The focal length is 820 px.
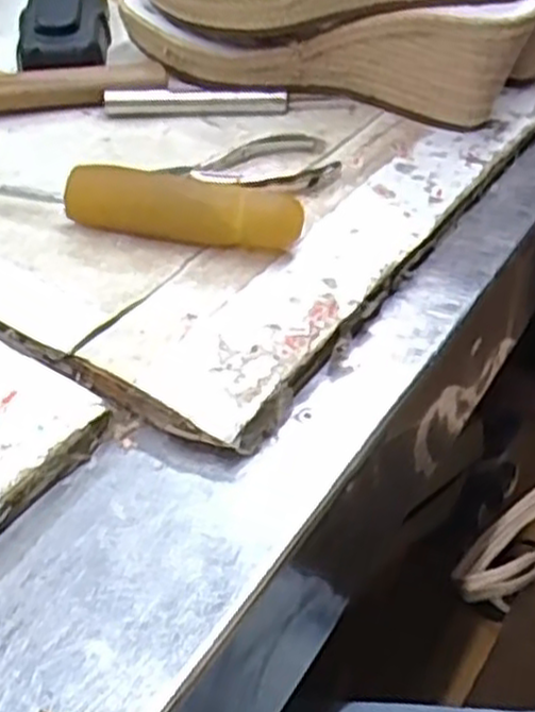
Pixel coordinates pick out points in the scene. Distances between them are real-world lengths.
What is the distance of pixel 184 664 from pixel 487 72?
1.098ft

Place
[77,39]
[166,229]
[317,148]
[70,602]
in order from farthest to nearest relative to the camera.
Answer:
[77,39]
[317,148]
[166,229]
[70,602]

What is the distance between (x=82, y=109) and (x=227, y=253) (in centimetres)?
15.0

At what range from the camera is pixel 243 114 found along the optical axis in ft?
1.51

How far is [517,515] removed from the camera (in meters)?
0.79

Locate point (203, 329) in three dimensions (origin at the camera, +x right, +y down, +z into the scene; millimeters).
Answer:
(-26, -10, 333)

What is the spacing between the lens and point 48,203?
0.38 m

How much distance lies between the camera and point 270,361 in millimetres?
321

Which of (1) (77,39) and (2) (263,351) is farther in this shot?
(1) (77,39)

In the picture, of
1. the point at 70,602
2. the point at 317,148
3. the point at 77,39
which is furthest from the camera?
the point at 77,39

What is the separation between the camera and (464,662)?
105.0cm

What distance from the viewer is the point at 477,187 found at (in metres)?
0.43

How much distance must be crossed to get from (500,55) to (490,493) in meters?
0.94

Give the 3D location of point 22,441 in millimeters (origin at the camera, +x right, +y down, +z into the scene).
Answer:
(-87, 30, 289)

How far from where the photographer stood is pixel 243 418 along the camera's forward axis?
11.77 inches

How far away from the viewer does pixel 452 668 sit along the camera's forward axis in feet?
3.45

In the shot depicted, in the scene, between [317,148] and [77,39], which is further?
[77,39]

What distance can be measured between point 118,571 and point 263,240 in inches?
6.35

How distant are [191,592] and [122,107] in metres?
0.29

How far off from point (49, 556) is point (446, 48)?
0.32 m

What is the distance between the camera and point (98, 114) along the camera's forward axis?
45.2cm

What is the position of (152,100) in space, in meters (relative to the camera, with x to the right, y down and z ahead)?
(-0.062, -0.138, 0.449)

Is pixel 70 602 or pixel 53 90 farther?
pixel 53 90
